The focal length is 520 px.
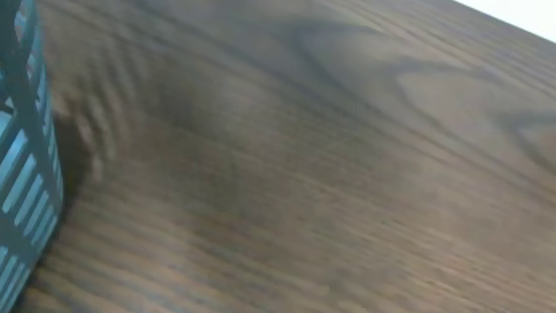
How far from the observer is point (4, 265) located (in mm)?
260

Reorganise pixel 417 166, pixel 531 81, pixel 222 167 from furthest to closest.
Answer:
pixel 531 81 > pixel 417 166 > pixel 222 167

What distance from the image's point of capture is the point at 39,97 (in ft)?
0.729

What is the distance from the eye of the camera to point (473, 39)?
1.523 feet

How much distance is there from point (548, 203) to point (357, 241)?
168mm

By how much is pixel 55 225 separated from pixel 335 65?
24.2cm

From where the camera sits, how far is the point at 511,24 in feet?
1.572

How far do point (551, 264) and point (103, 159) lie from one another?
34.3 centimetres

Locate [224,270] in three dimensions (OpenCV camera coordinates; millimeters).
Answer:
(-36, 77, 347)

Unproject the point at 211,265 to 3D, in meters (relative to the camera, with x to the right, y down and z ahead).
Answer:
(-0.045, 0.074, 0.347)

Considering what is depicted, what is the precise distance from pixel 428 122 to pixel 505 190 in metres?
0.081

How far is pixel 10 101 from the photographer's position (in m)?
0.193

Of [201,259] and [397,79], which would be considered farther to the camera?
[397,79]

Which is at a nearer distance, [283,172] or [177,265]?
[177,265]

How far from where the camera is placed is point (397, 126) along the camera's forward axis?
0.417 m

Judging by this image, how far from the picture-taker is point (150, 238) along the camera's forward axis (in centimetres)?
34.6

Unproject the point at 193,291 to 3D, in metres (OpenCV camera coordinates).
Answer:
(-0.055, 0.089, 0.338)

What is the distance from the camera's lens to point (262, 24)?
16.87 inches

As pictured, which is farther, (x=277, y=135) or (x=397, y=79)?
(x=397, y=79)

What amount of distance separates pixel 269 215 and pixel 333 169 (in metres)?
0.062

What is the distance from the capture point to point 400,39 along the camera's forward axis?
44.9 centimetres

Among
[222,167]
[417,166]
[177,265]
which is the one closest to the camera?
[177,265]

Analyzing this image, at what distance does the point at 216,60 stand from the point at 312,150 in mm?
102
